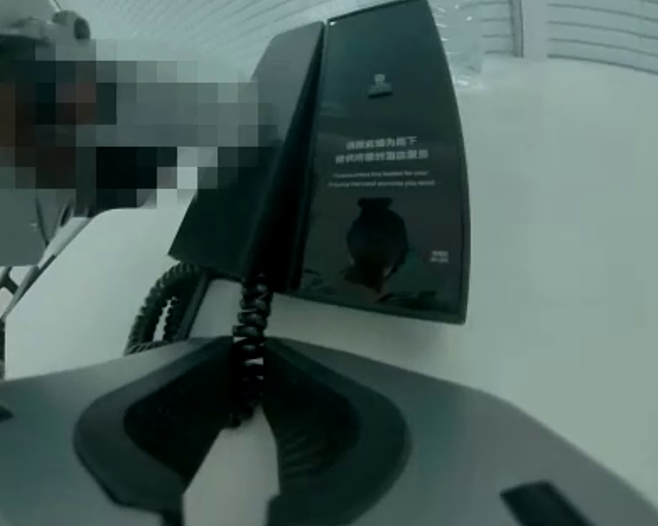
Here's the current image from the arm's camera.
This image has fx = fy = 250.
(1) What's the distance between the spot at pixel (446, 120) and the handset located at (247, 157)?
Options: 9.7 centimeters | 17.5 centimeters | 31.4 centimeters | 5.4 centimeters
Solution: 9.7 centimeters
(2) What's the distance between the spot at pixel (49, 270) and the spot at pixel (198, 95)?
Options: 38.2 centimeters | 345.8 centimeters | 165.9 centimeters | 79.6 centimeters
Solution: 38.2 centimeters
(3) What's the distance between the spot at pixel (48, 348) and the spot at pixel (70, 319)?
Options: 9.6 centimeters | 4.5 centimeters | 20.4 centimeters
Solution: 4.5 centimeters
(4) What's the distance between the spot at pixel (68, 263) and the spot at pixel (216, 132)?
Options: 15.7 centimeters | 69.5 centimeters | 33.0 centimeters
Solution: 33.0 centimeters
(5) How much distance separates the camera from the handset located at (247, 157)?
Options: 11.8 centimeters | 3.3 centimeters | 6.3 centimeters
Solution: 11.8 centimeters
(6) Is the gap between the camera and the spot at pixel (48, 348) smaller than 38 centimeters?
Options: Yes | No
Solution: Yes
